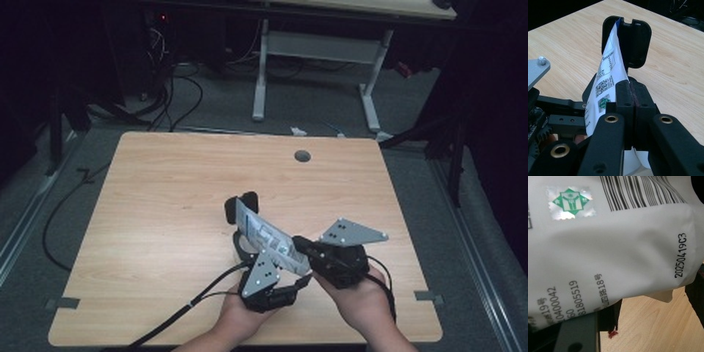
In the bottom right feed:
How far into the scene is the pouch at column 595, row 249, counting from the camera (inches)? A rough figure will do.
2in

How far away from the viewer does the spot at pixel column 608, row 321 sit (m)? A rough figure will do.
0.07m

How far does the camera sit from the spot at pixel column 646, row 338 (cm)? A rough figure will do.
18cm

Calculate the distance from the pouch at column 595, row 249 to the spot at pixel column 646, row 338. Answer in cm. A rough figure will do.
16cm

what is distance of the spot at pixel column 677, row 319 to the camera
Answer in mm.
205mm

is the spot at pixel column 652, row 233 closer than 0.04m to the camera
No

